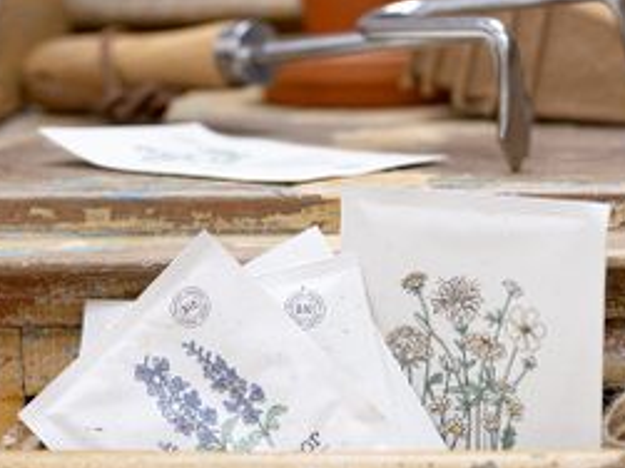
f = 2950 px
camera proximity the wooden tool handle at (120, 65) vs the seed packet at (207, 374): the seed packet
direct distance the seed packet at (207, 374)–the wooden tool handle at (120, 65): 307mm
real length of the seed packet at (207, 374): 109mm
